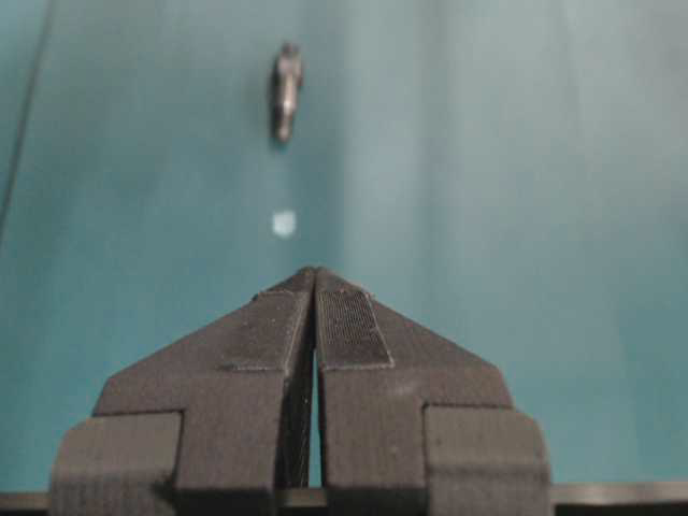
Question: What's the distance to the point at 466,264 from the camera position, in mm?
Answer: Approximately 364 millimeters

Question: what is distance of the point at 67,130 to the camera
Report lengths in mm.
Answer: Approximately 379 millimeters

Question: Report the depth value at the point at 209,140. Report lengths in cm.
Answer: Approximately 38.5 centimeters

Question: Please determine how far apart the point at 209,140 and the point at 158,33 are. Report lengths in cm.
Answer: Approximately 8.0 centimeters

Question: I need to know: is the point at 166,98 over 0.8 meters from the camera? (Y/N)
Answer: N

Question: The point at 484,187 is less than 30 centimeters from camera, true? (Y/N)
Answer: N

